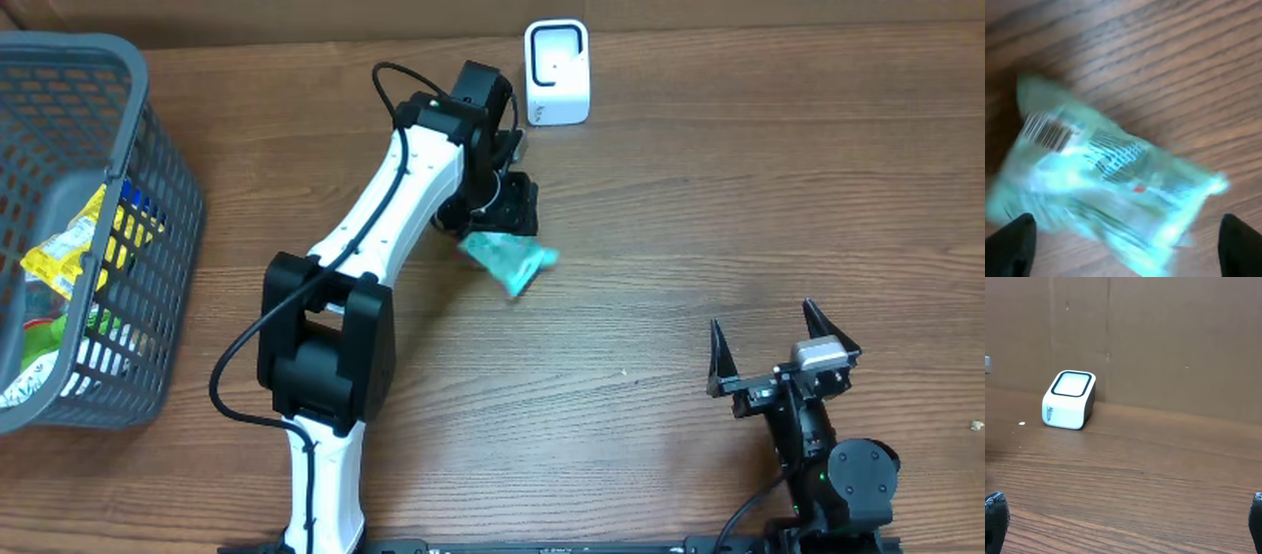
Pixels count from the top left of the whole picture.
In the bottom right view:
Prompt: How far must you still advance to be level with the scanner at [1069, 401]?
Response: 394 millimeters

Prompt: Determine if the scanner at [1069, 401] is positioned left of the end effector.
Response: yes

